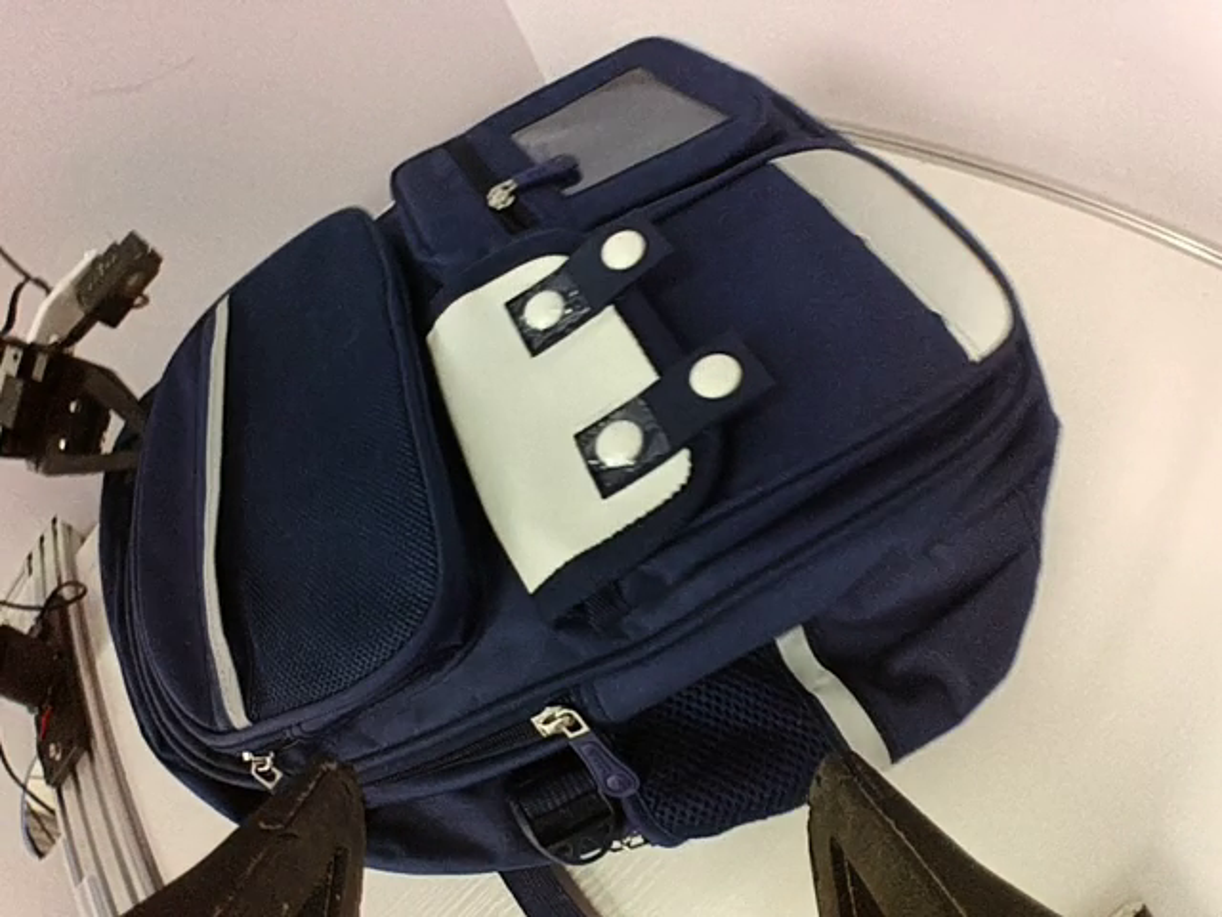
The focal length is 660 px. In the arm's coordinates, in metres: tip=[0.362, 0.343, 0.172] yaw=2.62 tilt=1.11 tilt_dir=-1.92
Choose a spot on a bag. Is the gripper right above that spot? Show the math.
Bag: pixel (592, 488)
Where the gripper would land: (716, 820)
Error right in the picture: about -0.016 m
Error up in the picture: about 0.083 m
Picture right, in the arm's axes = (cos(yaw), sin(yaw)) = (cos(2.62), sin(2.62)) = (-0.867, 0.498)
Picture up, in the arm's axes = (-sin(yaw), cos(yaw)) = (-0.498, -0.867)
Move = error right * picture right + error up * picture up = -0.016 * (-0.867, 0.498) + 0.083 * (-0.498, -0.867) = (-0.027, -0.080) m
New position = tip + move = (0.362, 0.343) + (-0.027, -0.080) = (0.335, 0.263) m
Distance to move = sqrt((-0.027)^2 + (-0.080)^2) = 0.084 m
Lined up (within 0.02 m)? 0.084 >= 0.02, so no
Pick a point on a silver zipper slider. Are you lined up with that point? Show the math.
Silver zipper slider: pixel (264, 772)
Where the gripper would land: (716, 820)
Error right in the picture: about -0.141 m
Error up in the picture: about 0.010 m
Picture right, in the arm's axes = (cos(yaw), sin(yaw)) = (cos(2.62), sin(2.62)) = (-0.867, 0.498)
Picture up, in the arm's axes = (-sin(yaw), cos(yaw)) = (-0.498, -0.867)
Move = error right * picture right + error up * picture up = -0.141 * (-0.867, 0.498) + 0.010 * (-0.498, -0.867) = (0.117, -0.079) m
New position = tip + move = (0.362, 0.343) + (0.117, -0.079) = (0.479, 0.264) m
Distance to move = sqrt(0.117^2 + (-0.079)^2) = 0.141 m
Lined up (within 0.02 m)? 0.141 >= 0.02, so no
